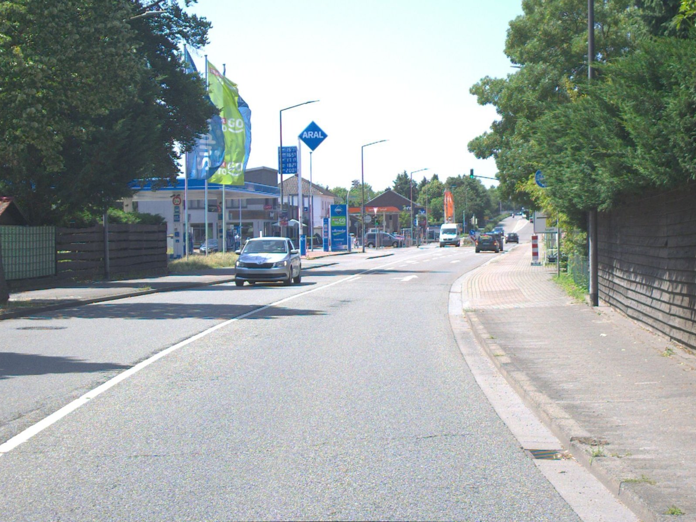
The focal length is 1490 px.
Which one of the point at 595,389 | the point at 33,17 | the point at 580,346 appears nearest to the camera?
the point at 595,389

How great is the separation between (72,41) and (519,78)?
26.6 m

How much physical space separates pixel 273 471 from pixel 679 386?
5.64 meters

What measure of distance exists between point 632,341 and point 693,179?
16.3 feet

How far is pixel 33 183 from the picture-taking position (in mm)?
41453

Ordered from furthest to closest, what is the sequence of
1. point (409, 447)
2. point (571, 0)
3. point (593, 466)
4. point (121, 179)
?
point (571, 0)
point (121, 179)
point (409, 447)
point (593, 466)

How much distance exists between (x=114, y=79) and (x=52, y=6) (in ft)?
9.63

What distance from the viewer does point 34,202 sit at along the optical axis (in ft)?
138

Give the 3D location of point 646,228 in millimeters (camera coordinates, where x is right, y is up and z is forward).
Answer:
(4526, 487, 22646)

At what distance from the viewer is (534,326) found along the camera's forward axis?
76.1 ft

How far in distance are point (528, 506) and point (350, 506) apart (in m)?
1.00

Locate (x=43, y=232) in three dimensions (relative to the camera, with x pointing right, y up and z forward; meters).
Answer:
(-8.47, 0.80, 41.32)

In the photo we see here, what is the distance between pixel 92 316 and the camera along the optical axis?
2619 cm

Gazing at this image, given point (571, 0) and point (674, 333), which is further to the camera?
point (571, 0)

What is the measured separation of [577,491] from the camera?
887 cm

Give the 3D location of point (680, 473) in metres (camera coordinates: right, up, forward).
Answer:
(1.98, -1.25, 8.90)

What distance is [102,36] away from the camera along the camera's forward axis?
2851 centimetres

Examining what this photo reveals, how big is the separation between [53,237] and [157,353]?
2478cm

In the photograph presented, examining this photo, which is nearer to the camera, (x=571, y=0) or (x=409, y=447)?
(x=409, y=447)

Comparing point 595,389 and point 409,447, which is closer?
point 409,447

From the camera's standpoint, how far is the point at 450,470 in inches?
379

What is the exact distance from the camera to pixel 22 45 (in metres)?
28.3

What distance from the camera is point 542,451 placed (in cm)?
1069
